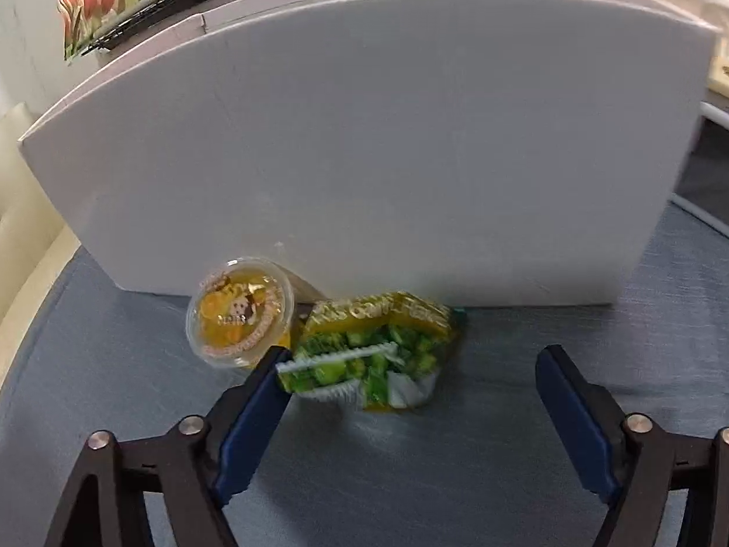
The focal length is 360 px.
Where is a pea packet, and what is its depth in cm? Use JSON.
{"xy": [368, 352], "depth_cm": 10.5}
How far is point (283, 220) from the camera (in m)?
0.115
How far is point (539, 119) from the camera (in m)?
0.081
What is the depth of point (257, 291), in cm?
12.7
